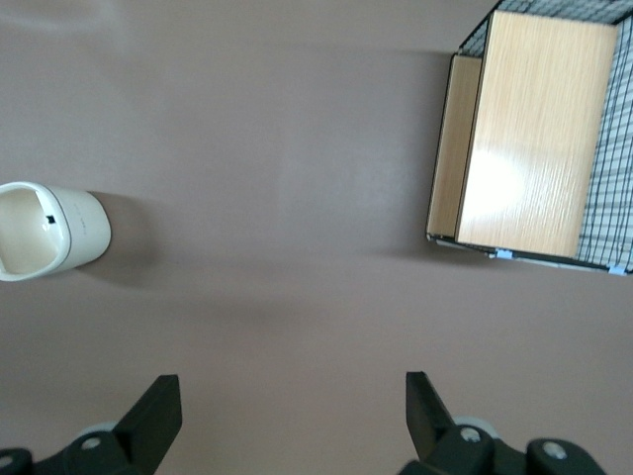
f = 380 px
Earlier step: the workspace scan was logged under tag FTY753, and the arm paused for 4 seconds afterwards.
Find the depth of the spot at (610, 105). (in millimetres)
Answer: Roughly 454 mm
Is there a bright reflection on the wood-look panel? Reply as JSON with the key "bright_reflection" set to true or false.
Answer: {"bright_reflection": true}
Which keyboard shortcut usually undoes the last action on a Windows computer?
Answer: Ctrl+Z
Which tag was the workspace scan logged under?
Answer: FTY753
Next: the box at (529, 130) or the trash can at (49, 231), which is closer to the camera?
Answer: The box
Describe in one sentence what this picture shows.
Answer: A white rounded container and a wire-mesh holder with light wood-look panels sit on a plain greyish surface, with two dark gripper jaws at the bottom edge.
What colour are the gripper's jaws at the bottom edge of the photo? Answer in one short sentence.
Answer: The gripper's jaws are black.
